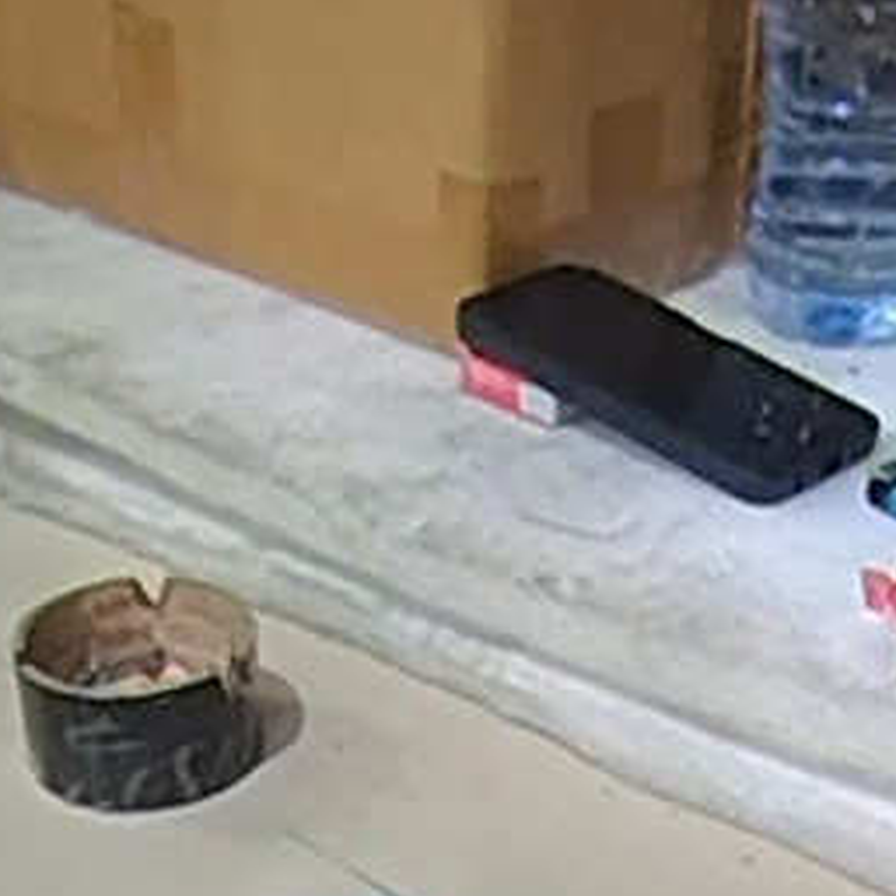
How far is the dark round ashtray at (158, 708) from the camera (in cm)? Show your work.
Edges: (17, 697), (273, 699)
Real span ≈ 9.1 cm
Span in the image = √((273 − 17)² + (699 − 697)²) = 256 px
Focal length ≈ 2050 px
Depth = focal length × real span / span in the image = 2050 × 9.1 / 256 = 72.9 cm
